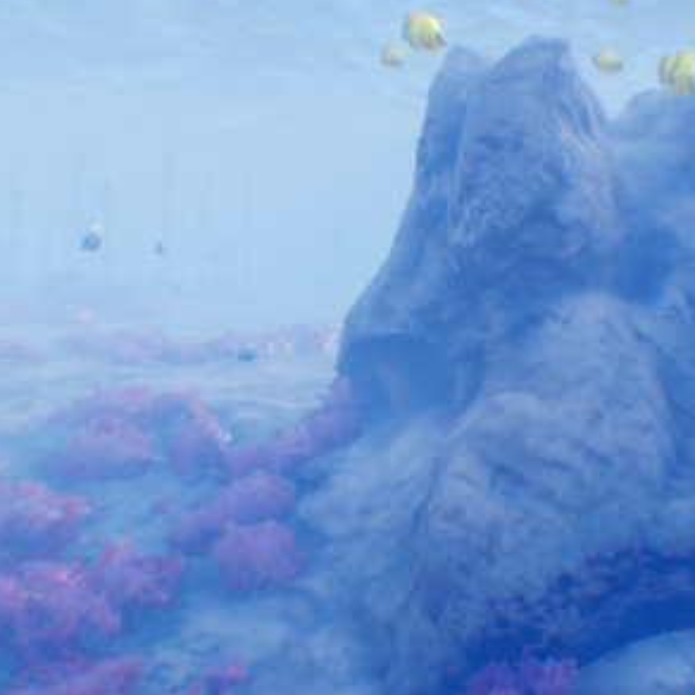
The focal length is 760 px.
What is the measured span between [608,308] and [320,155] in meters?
72.4

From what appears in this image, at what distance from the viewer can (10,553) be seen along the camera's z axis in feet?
37.6

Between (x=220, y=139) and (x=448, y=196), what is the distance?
63.2 metres

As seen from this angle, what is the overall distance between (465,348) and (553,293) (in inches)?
64.5

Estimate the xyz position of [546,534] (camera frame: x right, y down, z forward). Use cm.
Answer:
(223, 202, 832)

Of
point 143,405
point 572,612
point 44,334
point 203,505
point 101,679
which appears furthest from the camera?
point 44,334

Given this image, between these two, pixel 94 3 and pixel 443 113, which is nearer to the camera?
pixel 443 113

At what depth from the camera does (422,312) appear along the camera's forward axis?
1217 cm

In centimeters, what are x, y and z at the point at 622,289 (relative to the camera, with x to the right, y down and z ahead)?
(427, -92, 1120)

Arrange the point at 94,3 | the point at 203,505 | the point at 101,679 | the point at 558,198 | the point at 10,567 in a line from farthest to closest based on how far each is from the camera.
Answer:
the point at 94,3 > the point at 203,505 > the point at 10,567 > the point at 558,198 > the point at 101,679

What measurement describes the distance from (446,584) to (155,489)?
20.8 feet

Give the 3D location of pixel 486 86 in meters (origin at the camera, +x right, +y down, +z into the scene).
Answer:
(1.99, -3.68, 10.25)

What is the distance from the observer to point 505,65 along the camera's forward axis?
10.2 m

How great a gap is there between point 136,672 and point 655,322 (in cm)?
778

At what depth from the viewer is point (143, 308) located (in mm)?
30959

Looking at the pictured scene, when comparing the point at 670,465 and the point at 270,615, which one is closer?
the point at 670,465

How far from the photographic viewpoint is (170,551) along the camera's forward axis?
11.0m

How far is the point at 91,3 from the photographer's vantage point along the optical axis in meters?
31.8

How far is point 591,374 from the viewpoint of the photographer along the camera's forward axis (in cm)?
920

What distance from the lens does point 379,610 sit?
937 cm

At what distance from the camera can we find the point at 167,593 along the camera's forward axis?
10.3 metres

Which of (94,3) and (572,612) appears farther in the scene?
(94,3)

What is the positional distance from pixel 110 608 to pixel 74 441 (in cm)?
478
